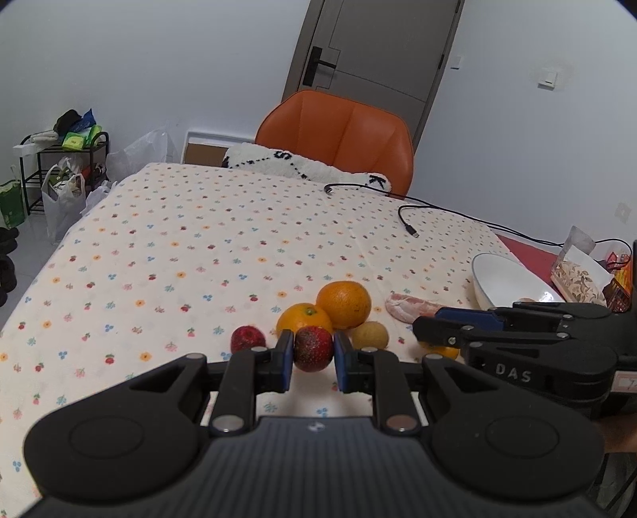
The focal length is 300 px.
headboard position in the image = headboard not visible
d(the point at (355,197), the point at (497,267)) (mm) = 266
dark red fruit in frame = yes
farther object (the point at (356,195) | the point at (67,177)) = point at (67,177)
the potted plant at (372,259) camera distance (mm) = potted plant not found
